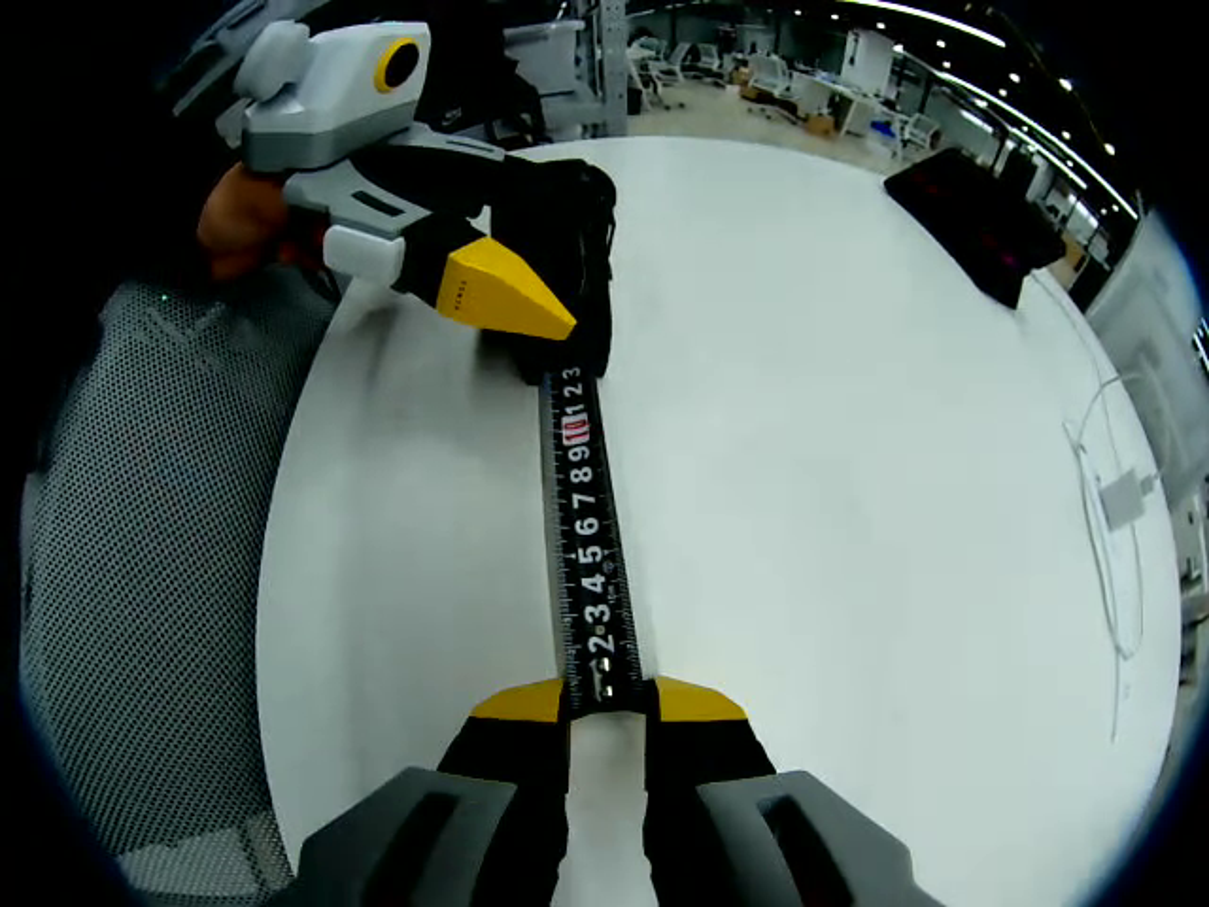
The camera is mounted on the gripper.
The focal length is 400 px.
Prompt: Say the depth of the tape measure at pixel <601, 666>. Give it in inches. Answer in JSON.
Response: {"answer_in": 4.2}

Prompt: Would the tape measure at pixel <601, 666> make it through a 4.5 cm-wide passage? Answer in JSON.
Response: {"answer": true}

